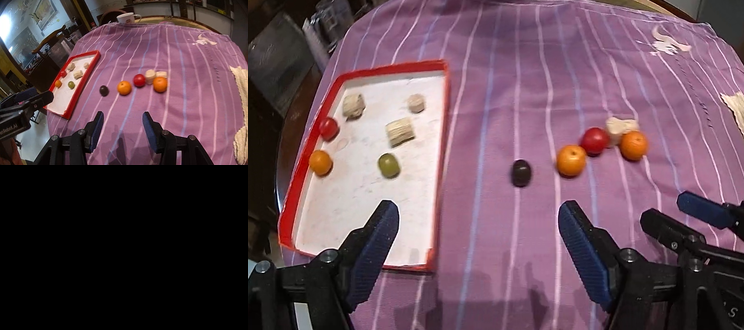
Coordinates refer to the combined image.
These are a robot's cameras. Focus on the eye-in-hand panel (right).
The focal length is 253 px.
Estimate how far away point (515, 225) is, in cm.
24.4
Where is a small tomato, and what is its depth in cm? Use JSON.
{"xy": [328, 128], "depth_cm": 32.4}
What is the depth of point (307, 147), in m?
0.301
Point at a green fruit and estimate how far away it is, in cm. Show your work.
Location: (388, 165)
Endpoints: (383, 154), (394, 177)
Size in pixels = sqrt((394 - 383)^2 + (177 - 154)^2) = 25 px
Actual size ≈ 3.0 cm
Distance = focal length * actual size / size in pixels = 253 * 3.0 / 25 = 30.4 cm
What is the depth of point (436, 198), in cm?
25.5
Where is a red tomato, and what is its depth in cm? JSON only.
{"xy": [594, 141], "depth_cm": 27.1}
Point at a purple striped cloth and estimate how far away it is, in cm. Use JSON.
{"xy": [521, 73], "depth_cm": 38.0}
